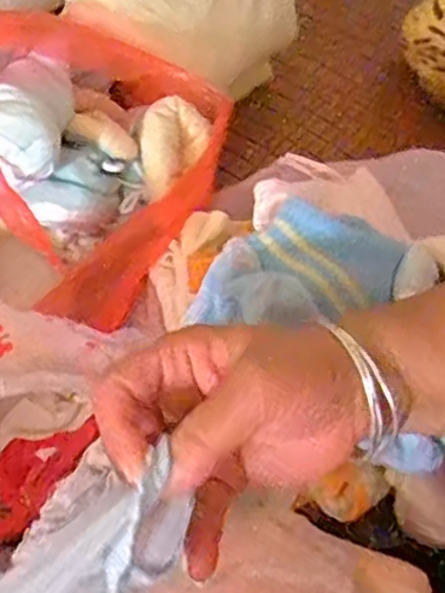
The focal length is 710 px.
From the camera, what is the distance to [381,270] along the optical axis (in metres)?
0.40

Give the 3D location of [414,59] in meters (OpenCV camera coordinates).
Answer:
(0.231, -0.285, 0.846)

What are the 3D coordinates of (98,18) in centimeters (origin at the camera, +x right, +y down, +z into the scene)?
(-11.1, -24.8, 60.1)

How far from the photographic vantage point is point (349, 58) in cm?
88.3

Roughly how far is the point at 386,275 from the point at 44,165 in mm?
240

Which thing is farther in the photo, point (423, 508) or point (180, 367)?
point (423, 508)

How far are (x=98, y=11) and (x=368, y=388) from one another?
16.95 inches

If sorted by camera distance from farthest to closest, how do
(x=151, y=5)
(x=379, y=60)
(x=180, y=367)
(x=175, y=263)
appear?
(x=379, y=60), (x=151, y=5), (x=175, y=263), (x=180, y=367)

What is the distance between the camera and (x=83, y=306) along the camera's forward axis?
1.701 feet

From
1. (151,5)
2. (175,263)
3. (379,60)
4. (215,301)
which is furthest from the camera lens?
(379,60)

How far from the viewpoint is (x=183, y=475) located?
29.6 centimetres

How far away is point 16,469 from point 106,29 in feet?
1.24

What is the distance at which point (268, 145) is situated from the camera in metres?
0.82

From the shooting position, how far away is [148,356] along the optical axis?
1.045 ft

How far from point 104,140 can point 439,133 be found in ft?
1.57

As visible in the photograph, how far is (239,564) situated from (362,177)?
1.010ft

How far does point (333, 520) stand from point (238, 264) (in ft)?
0.49

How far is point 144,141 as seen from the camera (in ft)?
1.80

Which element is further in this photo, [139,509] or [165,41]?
[165,41]

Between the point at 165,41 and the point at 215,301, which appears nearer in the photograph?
the point at 215,301

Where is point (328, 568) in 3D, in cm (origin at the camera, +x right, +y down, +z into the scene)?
(5.1, 13.1, 38.9)

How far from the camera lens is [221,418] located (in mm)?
299

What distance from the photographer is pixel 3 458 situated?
0.46 m
